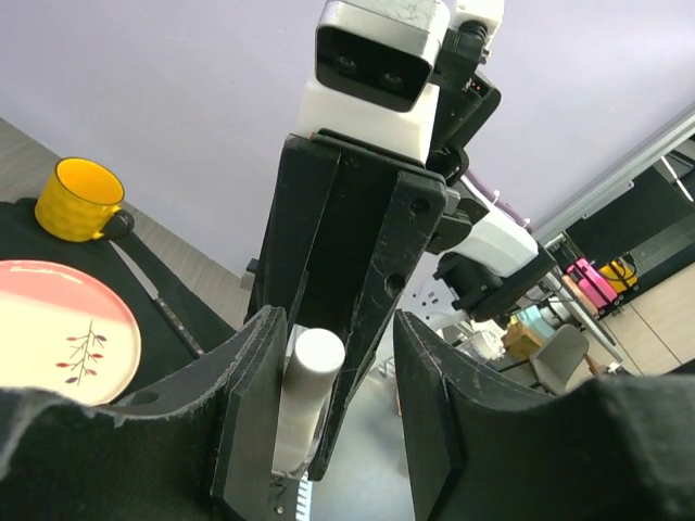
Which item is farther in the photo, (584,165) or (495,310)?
(584,165)

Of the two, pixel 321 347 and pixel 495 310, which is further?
pixel 495 310

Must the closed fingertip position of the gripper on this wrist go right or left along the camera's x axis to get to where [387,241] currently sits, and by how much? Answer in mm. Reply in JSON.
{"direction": "right", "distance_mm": 19}

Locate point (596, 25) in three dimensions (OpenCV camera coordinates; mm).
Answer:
(377, -360, 639)

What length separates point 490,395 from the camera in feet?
0.228

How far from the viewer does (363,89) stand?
174 millimetres

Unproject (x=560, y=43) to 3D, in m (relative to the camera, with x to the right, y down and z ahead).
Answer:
(0.329, -0.339, 0.653)

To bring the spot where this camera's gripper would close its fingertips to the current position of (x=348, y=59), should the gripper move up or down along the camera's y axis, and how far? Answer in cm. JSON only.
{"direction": "up", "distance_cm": 9.4}

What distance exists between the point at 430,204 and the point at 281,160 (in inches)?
2.44

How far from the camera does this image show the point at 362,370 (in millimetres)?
178

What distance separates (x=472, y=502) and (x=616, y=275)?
483.2 cm

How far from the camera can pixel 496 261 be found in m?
0.475

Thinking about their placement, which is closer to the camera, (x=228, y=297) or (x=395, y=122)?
(x=395, y=122)

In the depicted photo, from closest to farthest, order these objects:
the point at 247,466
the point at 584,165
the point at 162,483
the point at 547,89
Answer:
the point at 162,483 < the point at 247,466 < the point at 547,89 < the point at 584,165

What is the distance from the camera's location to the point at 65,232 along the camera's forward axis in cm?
57.3

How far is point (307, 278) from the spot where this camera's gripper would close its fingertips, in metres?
0.058

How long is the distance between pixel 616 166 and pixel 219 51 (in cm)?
70.6

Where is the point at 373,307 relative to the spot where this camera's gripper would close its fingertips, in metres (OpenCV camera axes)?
(0.013, 0.000, 0.024)

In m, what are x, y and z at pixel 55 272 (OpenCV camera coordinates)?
(-0.371, 0.013, 0.535)

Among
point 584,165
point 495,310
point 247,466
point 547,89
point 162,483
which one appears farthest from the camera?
point 584,165

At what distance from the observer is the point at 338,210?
18.9cm

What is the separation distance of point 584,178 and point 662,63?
0.204 meters

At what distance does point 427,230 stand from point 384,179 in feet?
0.093

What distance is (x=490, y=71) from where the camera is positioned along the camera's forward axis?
2.217ft

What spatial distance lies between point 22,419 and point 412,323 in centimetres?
9.9

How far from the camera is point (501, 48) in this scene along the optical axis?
65.6cm

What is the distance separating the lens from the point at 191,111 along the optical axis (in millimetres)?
698
